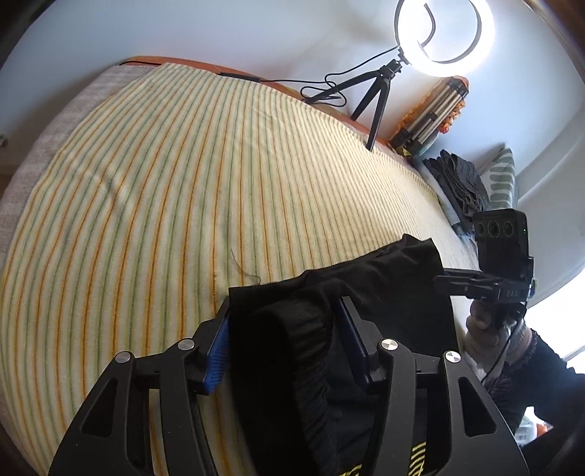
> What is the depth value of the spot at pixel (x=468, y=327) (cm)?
about 20.3 cm
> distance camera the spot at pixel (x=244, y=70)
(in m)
about 0.351 m
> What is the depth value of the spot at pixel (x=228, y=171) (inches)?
about 7.4 in
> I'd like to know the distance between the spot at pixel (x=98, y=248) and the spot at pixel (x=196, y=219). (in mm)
about 72 mm
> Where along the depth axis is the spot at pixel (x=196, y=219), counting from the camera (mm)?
about 149 mm
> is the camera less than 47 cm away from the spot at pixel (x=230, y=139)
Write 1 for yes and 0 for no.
1
